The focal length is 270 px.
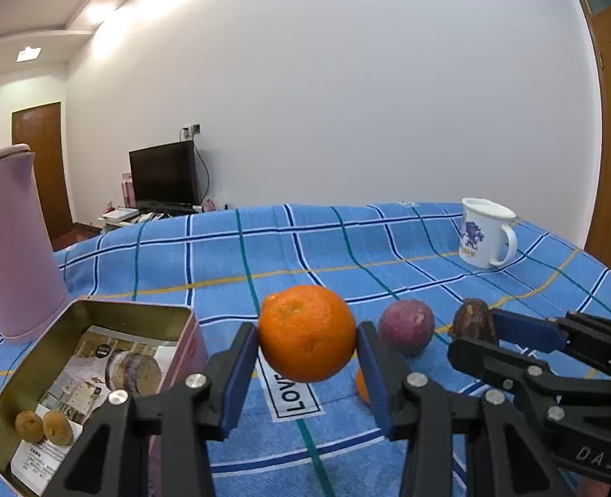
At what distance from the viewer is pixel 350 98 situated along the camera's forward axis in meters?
1.216

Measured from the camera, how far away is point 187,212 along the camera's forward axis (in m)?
1.647

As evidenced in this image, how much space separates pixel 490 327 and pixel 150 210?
7.232 ft

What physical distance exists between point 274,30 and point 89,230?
3.294 meters

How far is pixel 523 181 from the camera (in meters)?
0.992

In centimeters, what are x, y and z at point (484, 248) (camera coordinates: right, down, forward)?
(28.0, -0.3, 35.7)

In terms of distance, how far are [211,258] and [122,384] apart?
0.739ft

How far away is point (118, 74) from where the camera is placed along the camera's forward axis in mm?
1736

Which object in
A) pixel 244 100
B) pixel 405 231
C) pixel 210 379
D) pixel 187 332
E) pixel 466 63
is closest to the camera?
pixel 210 379

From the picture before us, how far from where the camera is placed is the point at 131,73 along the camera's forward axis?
167.4 cm

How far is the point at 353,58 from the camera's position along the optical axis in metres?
1.123

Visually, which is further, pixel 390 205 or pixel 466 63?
pixel 466 63

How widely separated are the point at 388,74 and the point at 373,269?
119.4cm

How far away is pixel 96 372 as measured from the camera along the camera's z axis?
170 millimetres

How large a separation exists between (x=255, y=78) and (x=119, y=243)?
1423mm

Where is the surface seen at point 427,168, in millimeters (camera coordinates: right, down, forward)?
(598, -398, 1196)

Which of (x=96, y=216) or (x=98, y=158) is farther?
(x=96, y=216)

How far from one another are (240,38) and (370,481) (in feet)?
6.255

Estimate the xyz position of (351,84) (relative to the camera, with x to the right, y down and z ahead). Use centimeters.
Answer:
(22.9, -84.1, 118.4)

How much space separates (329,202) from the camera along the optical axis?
146.3cm

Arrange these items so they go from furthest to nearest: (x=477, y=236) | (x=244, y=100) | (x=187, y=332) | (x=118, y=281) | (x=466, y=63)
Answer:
1. (x=244, y=100)
2. (x=466, y=63)
3. (x=477, y=236)
4. (x=118, y=281)
5. (x=187, y=332)

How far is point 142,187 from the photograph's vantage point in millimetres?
1829

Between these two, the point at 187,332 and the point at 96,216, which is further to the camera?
the point at 96,216
